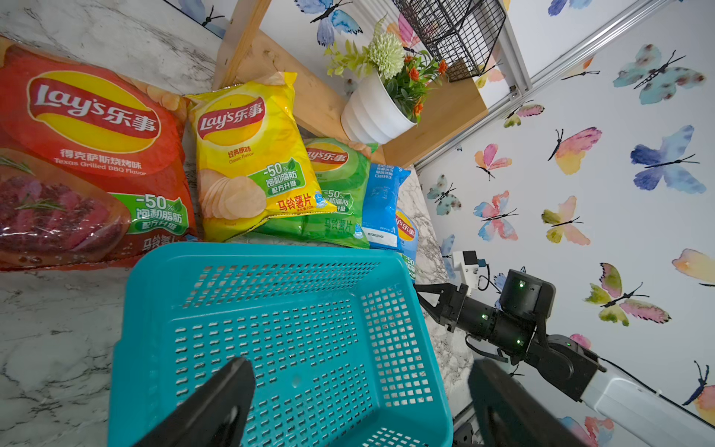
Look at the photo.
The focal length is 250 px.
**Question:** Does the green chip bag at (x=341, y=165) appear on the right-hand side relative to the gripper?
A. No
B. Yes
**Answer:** A

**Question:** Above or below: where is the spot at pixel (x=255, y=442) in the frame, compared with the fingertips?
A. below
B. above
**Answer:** A

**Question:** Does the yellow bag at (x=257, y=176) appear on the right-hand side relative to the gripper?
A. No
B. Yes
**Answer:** A

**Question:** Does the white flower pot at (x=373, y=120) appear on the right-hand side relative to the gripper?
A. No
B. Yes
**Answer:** B

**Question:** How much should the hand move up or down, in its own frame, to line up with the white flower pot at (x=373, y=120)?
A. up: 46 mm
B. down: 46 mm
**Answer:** A

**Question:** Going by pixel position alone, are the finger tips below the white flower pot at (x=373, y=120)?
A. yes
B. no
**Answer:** A

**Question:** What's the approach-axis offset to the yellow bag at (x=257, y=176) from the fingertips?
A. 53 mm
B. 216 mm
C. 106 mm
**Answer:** B

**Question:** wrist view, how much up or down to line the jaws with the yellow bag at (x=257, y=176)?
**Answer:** up: 9 mm

